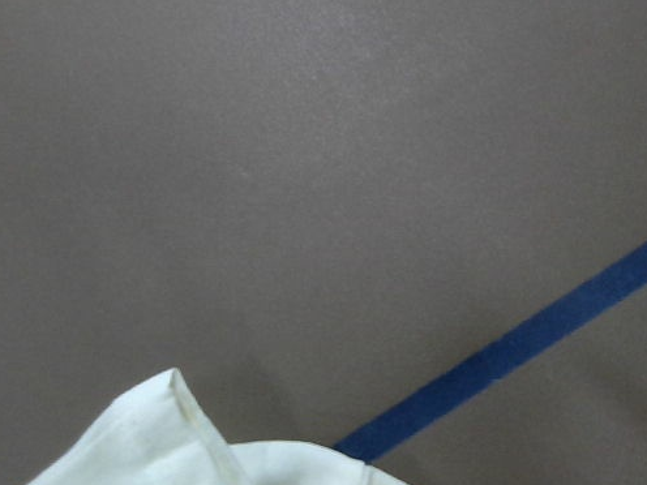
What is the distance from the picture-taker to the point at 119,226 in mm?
196

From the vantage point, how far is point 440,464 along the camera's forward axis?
173mm

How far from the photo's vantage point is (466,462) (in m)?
0.17

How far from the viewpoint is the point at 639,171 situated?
0.597ft

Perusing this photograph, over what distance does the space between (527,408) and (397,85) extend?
4.20 inches

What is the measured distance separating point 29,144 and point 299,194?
9.4cm

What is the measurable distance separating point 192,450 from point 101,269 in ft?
0.21

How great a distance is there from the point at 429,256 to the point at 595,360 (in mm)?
56

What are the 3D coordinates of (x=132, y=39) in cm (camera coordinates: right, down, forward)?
(-6.5, -6.9, 20.7)

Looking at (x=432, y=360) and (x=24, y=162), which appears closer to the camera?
(x=432, y=360)

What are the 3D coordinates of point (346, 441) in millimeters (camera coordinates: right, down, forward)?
(7, 58, 177)

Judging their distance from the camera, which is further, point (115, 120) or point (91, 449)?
point (115, 120)

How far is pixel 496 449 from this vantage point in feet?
0.56

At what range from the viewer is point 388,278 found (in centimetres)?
18.4

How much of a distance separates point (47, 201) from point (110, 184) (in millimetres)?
22

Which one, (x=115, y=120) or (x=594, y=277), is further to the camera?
(x=115, y=120)

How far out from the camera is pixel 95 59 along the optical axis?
0.21 meters

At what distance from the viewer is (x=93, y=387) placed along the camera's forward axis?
187 millimetres

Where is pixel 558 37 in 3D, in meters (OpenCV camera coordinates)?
(0.075, -0.065, 0.192)

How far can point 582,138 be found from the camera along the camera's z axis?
0.608ft

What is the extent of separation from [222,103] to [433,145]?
7.0 centimetres
